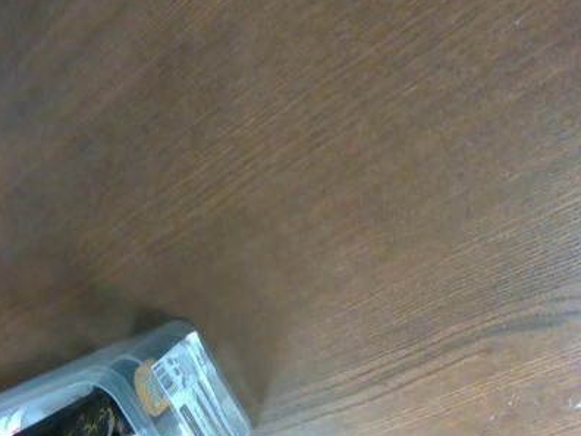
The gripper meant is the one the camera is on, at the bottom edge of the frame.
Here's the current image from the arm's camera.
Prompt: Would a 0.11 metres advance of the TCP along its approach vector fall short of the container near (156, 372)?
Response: Yes

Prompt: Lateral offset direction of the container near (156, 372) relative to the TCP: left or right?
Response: Left

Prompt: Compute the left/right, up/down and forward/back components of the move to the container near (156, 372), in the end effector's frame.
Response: Left: 0.114 metres, then down: 0.118 metres, then forward: 0.158 metres

